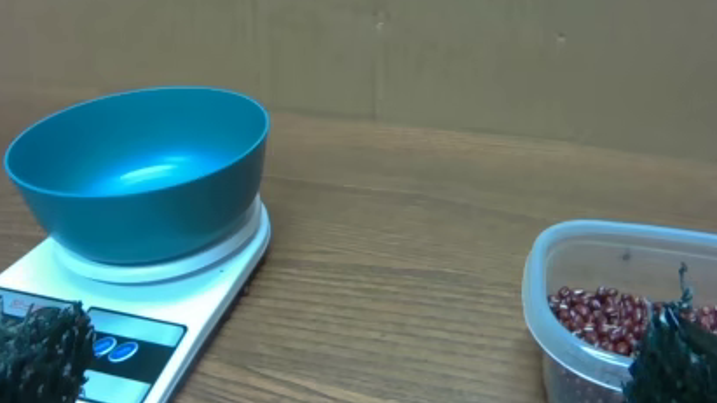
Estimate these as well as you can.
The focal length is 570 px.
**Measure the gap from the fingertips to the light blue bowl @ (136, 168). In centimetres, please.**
39.8 centimetres

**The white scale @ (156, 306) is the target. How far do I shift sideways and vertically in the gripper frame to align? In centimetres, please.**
left by 12.9 centimetres; down by 16.8 centimetres

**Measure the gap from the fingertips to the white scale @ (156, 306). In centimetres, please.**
28.8 centimetres

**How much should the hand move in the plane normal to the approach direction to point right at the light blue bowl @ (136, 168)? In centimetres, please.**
left by 18.5 centimetres; down by 14.1 centimetres

